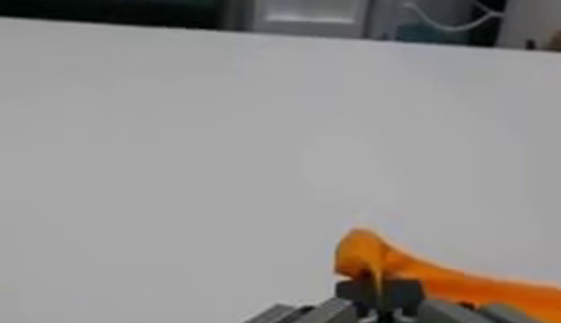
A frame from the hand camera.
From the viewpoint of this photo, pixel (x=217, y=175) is 15.9 inches away.
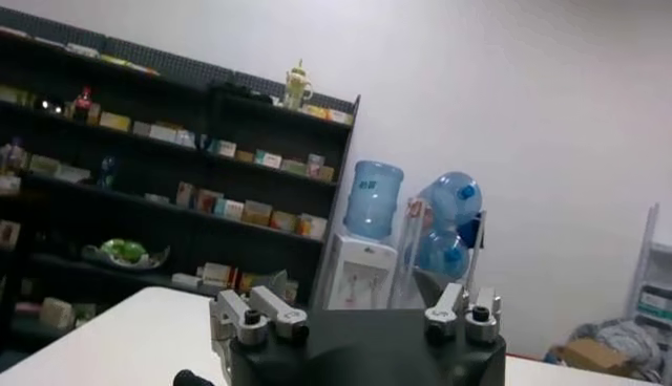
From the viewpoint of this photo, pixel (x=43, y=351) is 15.8 inches away.
